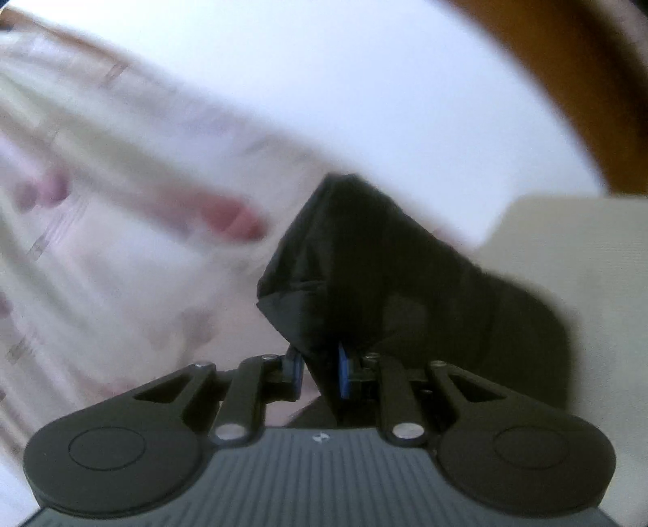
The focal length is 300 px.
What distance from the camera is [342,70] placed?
1.305 ft

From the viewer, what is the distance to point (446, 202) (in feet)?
1.498

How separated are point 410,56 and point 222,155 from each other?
34.9 cm

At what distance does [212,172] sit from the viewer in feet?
1.314

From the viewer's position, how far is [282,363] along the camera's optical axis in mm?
102

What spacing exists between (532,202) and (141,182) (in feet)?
1.989

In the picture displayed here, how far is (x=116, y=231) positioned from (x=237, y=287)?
24.5cm

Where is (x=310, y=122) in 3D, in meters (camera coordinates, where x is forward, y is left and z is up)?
(0.415, 0.024, 0.235)

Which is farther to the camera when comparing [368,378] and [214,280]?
[214,280]

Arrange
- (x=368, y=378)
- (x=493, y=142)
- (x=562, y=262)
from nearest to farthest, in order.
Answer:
(x=368, y=378)
(x=562, y=262)
(x=493, y=142)

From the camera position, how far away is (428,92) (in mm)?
411

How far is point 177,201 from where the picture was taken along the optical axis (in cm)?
37.8

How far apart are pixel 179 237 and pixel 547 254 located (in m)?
0.544

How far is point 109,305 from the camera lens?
0.451 m

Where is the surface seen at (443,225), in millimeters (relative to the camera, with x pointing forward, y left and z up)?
(460, -190, 85)

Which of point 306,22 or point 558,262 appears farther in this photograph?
point 306,22

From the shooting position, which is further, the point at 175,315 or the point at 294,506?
the point at 175,315

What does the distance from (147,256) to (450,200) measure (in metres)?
0.516

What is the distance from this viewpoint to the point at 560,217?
0.322m

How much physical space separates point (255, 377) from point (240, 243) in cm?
33.7

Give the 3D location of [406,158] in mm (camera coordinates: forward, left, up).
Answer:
(439, -126, 188)

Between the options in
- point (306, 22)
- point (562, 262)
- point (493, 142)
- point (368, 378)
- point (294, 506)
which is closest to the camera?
point (294, 506)

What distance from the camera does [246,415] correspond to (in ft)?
0.206
